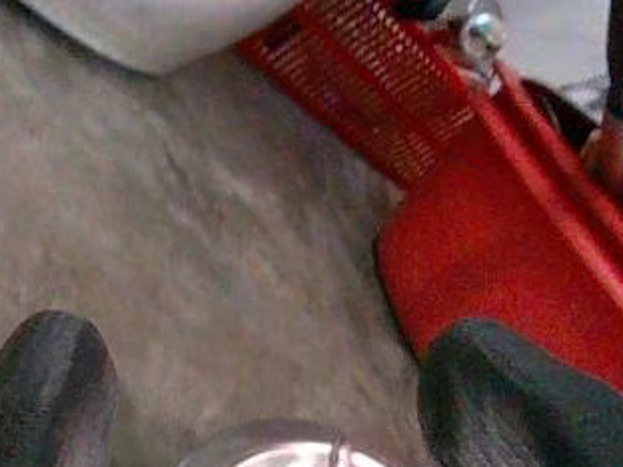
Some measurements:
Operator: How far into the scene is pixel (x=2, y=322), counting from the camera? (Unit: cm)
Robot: Approx. 16.3 centimetres.
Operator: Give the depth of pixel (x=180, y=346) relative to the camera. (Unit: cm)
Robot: Approx. 21.5 centimetres.
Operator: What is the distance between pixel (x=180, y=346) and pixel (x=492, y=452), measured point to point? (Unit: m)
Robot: Approx. 0.140 metres.
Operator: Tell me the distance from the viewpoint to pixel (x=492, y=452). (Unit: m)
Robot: Approx. 0.086 metres.
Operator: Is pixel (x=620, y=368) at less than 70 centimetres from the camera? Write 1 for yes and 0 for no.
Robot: 1
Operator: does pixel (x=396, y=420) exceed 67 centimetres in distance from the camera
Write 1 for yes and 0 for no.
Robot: 0
